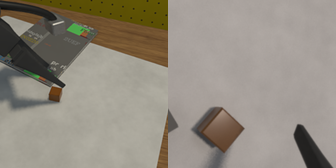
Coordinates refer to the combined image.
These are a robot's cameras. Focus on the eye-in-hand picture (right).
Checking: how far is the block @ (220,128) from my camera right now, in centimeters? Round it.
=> 13 centimeters
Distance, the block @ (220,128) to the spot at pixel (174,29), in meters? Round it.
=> 0.09 meters
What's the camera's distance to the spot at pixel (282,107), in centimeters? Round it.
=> 18 centimeters
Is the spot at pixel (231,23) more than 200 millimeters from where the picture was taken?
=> no
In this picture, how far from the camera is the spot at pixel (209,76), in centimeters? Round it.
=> 15 centimeters
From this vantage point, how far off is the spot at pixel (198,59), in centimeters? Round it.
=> 15 centimeters
